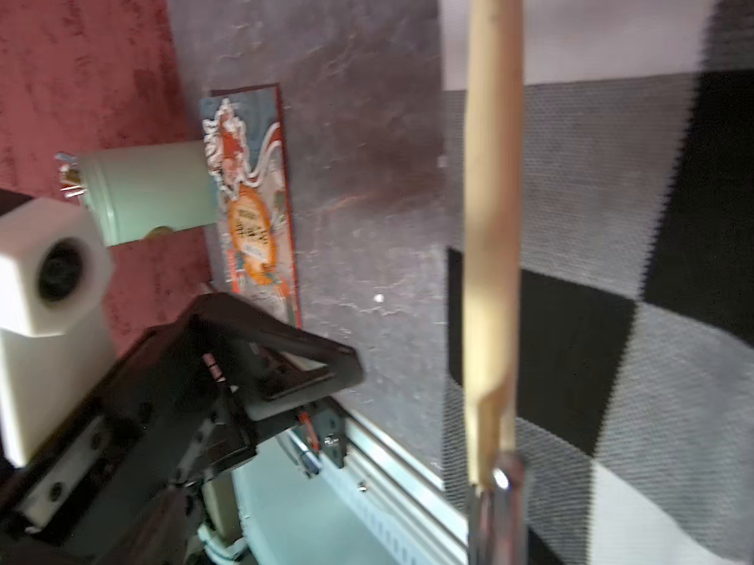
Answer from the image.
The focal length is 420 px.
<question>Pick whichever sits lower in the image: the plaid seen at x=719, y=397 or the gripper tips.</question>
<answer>The gripper tips</answer>
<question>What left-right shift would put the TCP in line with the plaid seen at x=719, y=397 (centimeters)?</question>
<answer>Right by 14.4 cm</answer>
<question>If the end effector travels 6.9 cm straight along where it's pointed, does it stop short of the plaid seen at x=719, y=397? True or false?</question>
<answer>False</answer>
